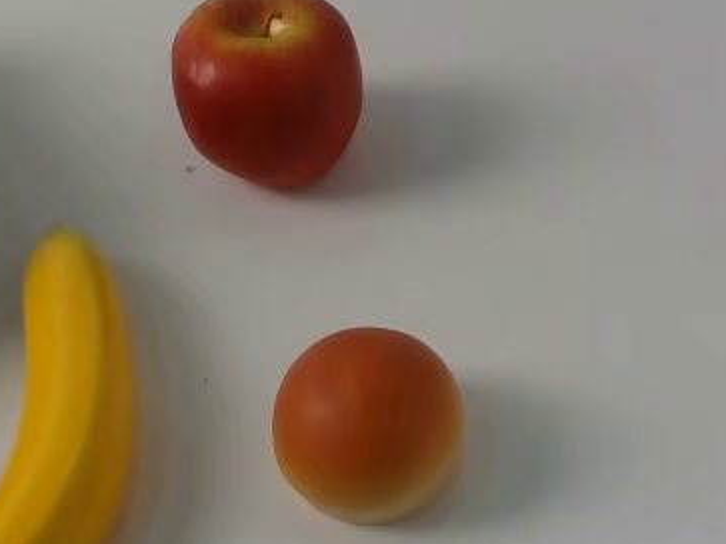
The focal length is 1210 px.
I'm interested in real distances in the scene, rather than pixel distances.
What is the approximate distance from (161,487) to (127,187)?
0.155m

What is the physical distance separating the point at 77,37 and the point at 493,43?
0.673ft

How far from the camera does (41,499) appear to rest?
1.293ft

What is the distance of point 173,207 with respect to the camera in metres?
0.533

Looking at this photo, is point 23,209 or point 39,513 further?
point 23,209

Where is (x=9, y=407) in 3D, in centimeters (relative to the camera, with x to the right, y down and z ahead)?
(-13.4, 5.1, 47.2)

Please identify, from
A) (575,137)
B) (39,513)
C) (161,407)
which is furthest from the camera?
(575,137)

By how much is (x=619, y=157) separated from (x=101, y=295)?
0.231 metres

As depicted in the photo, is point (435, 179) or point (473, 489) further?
point (435, 179)

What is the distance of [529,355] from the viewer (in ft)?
1.536

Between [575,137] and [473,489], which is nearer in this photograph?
[473,489]

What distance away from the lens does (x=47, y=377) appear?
16.73 inches

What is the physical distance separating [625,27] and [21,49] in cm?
29.4

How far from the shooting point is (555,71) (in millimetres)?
572

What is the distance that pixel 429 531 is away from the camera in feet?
1.390

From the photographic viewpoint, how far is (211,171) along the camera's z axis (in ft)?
1.787

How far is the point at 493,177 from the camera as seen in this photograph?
1.742 feet

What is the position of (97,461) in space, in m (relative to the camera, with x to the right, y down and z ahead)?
(-0.088, 0.063, 0.408)

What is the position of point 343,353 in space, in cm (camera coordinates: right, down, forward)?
(-0.7, 2.7, 40.5)

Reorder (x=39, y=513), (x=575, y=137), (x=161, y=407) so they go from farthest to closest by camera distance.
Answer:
(x=575, y=137), (x=161, y=407), (x=39, y=513)

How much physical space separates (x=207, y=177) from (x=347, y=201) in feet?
0.213

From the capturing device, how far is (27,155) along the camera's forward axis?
22.07 inches

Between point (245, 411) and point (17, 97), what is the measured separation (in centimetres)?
21.8
